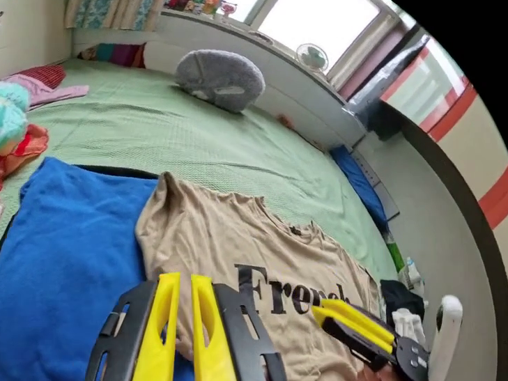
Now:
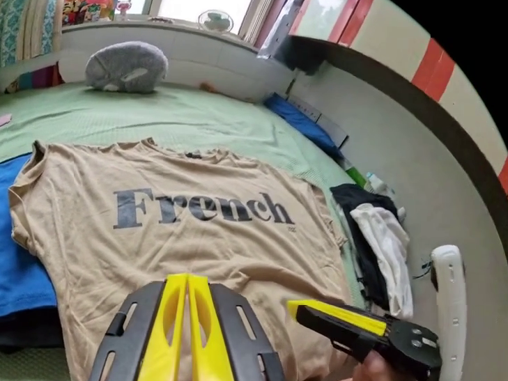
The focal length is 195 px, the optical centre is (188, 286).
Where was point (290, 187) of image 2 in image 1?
[356, 278]
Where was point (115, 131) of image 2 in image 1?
[222, 168]
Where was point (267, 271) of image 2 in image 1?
[332, 367]
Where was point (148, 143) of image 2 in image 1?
[260, 204]
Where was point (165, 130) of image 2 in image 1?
[265, 181]
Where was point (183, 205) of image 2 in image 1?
[288, 294]
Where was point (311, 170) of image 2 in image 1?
[368, 254]
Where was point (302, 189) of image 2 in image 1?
[364, 282]
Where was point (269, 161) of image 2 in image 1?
[342, 242]
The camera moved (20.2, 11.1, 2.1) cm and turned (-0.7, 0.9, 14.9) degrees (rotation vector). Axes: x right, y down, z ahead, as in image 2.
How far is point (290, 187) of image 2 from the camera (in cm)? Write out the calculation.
In image 1: (356, 278)
Lens distortion: too large to triangulate
Depth ≈ 44.4 cm
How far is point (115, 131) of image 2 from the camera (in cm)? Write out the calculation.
In image 1: (222, 168)
Lens distortion: too large to triangulate
Depth ≈ 41.8 cm
